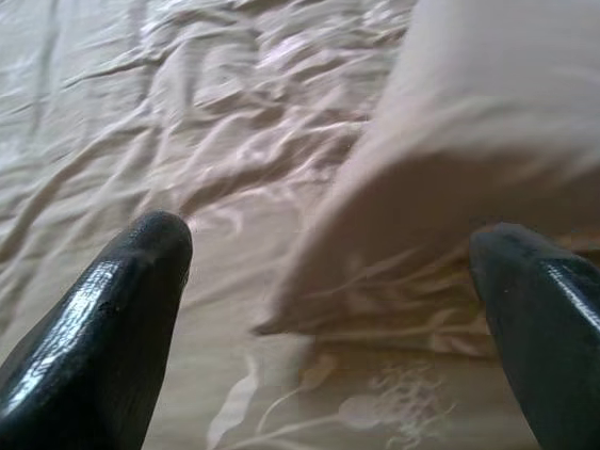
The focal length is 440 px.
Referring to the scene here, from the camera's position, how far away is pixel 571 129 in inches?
9.75

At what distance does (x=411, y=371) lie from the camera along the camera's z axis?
0.975 feet

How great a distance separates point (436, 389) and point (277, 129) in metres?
0.287

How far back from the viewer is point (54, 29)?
0.634 metres

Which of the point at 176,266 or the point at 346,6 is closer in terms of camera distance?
the point at 176,266

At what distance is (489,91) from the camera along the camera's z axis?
0.280m

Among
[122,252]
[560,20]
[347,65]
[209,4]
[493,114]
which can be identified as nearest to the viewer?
[122,252]

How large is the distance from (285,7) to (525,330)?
0.588 meters

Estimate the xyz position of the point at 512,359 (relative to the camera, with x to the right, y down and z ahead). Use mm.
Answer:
(42, 27, 85)

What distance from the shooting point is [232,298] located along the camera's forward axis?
0.351 metres

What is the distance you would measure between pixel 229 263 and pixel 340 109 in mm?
202

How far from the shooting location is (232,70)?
0.516 metres

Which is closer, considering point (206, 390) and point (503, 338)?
point (503, 338)

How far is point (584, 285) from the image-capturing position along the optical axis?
0.220 feet

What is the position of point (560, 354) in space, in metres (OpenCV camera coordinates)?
(0.042, 0.021, 0.069)

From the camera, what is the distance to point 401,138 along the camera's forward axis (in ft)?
0.909

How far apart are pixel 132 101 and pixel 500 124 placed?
0.421 meters

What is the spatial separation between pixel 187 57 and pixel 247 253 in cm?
31.2

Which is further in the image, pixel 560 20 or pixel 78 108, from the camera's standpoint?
pixel 78 108

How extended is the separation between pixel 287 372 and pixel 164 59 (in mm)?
434

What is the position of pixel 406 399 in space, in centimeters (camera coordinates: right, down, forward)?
(7.2, 11.8, 29.1)

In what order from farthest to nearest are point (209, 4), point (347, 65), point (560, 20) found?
1. point (209, 4)
2. point (347, 65)
3. point (560, 20)

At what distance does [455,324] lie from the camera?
293 mm
